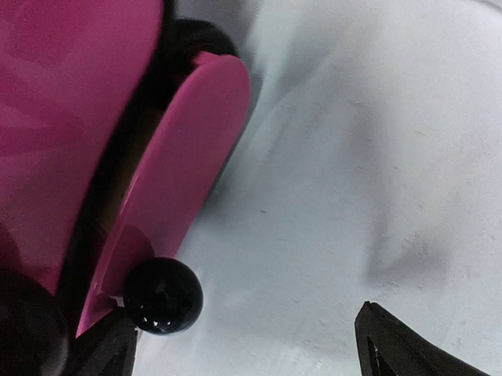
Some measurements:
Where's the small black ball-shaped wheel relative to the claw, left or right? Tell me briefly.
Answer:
Left!
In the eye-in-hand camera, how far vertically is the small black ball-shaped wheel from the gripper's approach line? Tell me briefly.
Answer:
24 mm up.
